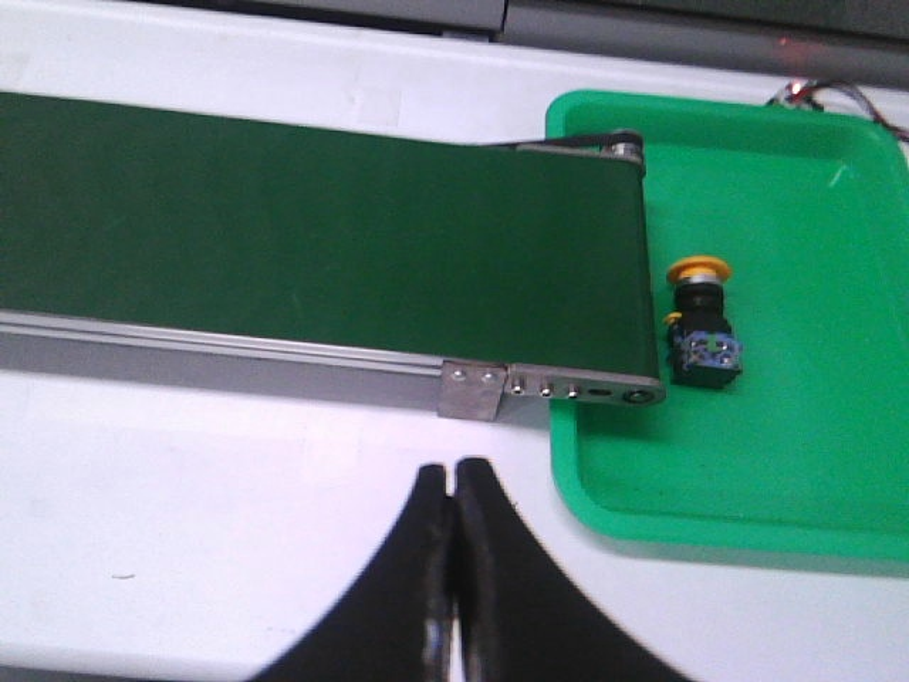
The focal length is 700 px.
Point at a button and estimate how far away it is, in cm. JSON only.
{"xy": [699, 321], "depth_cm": 41.1}
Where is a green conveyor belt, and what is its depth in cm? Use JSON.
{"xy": [314, 235], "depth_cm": 37.8}
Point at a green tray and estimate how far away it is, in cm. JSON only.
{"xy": [796, 471], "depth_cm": 40.0}
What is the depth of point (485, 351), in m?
0.349
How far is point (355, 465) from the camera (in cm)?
38.3
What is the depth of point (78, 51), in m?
0.524
